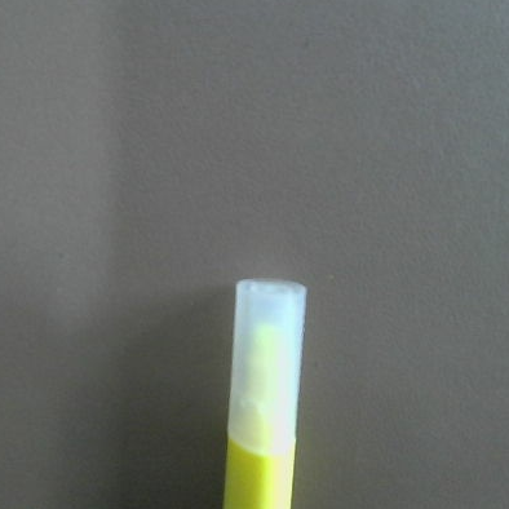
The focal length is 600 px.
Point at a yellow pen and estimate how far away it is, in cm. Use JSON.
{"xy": [266, 417], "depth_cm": 13.3}
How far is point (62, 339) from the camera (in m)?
0.14
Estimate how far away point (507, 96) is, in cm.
13.8
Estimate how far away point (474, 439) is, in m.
0.15
